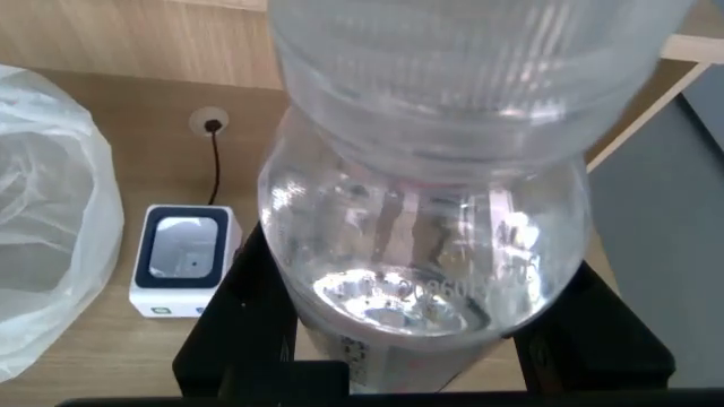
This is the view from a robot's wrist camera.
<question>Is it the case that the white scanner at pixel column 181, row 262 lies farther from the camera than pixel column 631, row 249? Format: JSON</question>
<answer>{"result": false}</answer>
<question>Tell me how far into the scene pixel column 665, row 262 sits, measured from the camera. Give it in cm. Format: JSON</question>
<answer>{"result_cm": 135.1}</answer>
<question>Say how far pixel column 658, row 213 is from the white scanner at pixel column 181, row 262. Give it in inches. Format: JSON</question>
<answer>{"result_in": 68.4}</answer>
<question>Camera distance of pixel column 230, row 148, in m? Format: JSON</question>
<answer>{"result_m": 0.528}</answer>
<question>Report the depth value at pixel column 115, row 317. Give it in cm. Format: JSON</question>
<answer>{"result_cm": 40.3}</answer>
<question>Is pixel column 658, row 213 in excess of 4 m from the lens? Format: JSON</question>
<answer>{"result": false}</answer>
